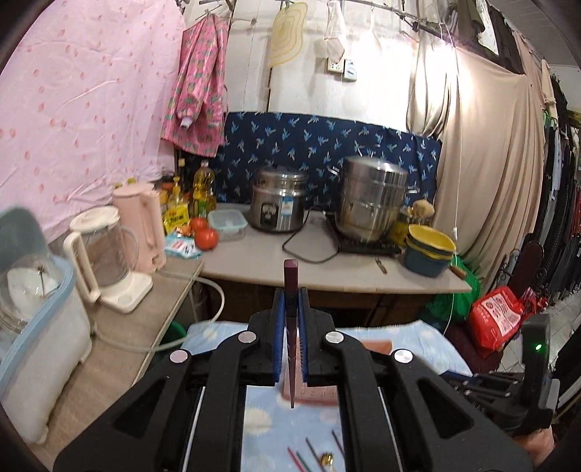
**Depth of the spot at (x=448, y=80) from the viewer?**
75.4 cm.

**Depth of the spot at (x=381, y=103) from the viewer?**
104.3 cm.

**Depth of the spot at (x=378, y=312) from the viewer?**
92.0 cm.

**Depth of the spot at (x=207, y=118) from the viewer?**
89.2 cm.

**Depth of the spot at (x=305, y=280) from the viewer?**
69.6 cm.

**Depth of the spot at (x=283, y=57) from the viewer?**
76.4 cm.

